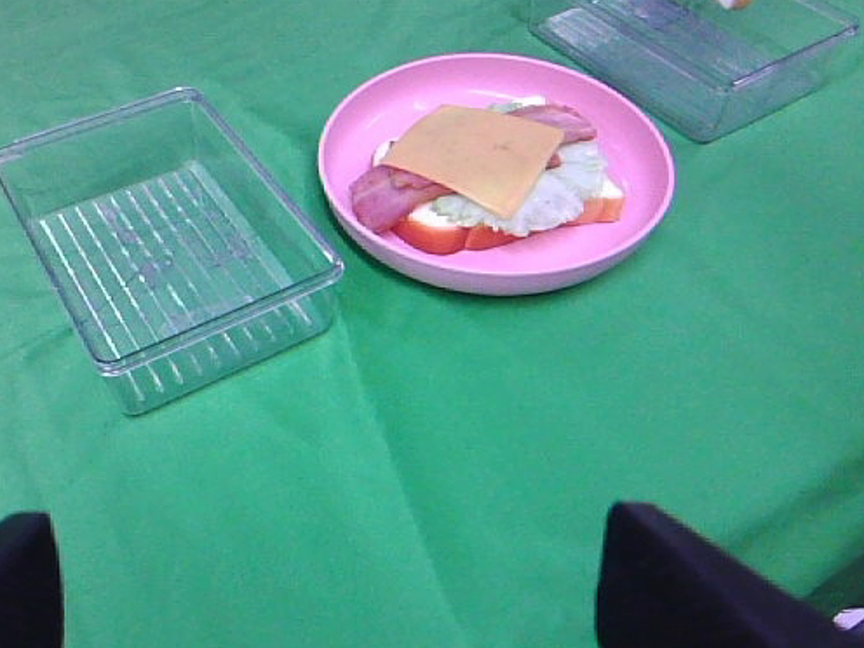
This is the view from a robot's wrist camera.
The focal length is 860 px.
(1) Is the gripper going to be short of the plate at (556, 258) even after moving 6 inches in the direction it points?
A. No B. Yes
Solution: B
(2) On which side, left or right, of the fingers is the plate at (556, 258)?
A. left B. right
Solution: B
